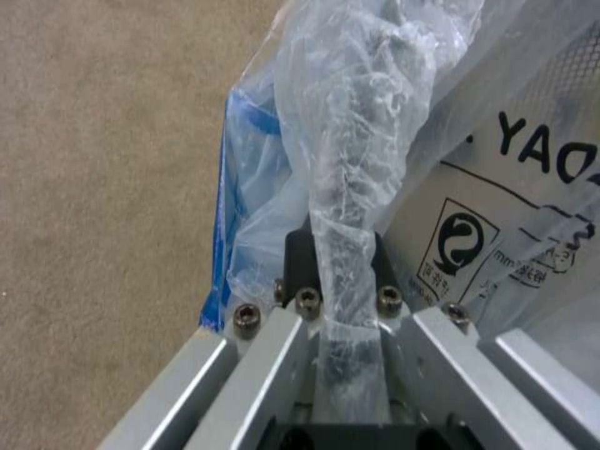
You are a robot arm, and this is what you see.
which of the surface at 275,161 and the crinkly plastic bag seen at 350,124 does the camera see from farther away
The surface at 275,161.
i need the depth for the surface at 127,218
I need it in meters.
Approximately 0.42 meters.
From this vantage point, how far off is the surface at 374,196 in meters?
Approximately 0.10 meters.
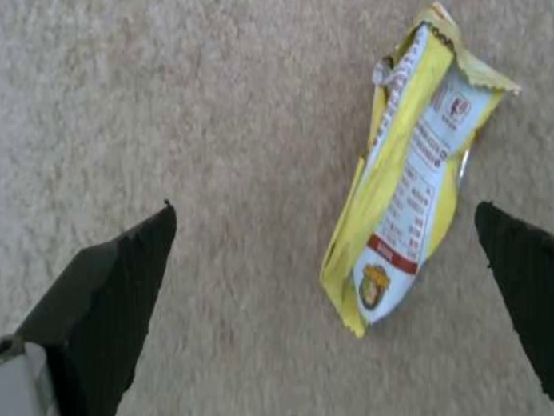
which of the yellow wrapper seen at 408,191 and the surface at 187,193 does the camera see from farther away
The surface at 187,193.
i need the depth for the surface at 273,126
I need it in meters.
Approximately 0.18 meters.
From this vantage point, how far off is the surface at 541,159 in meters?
Approximately 0.15 meters.
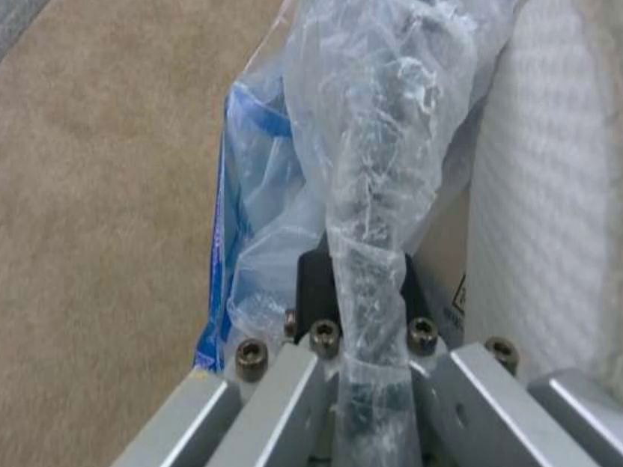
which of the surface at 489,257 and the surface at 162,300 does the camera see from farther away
The surface at 162,300.
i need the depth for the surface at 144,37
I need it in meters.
Approximately 0.66 meters.
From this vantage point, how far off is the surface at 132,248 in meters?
Approximately 0.45 meters.
